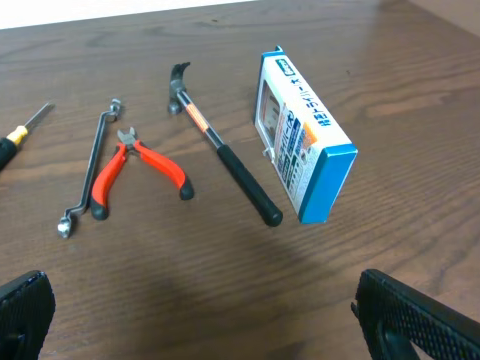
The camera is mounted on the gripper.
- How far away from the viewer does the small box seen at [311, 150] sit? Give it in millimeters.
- 218 mm
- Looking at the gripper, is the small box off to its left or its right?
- Right
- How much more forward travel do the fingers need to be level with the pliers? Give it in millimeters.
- 216 mm
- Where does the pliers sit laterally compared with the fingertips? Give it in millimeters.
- Left: 63 mm
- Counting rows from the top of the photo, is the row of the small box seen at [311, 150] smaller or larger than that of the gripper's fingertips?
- Smaller
